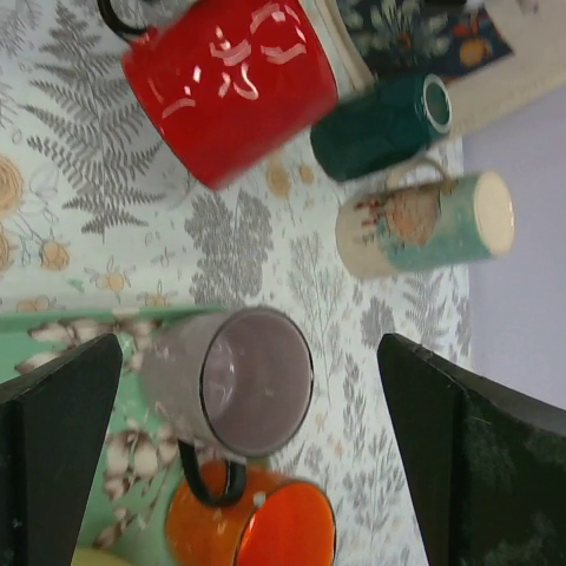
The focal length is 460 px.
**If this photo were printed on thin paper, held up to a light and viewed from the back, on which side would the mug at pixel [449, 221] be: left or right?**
left

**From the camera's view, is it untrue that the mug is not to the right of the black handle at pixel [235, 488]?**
yes

